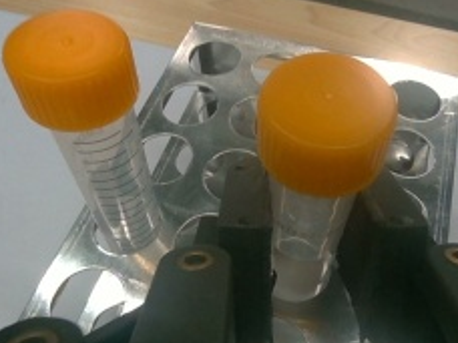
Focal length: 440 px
0.03 meters: is the ribbed orange screw cap at x=67, y=49 wider than that? Answer yes or no.
no
I want to know how far the ribbed orange screw cap at x=67, y=49 is from the camera. Give it in meters. Number only.
0.073
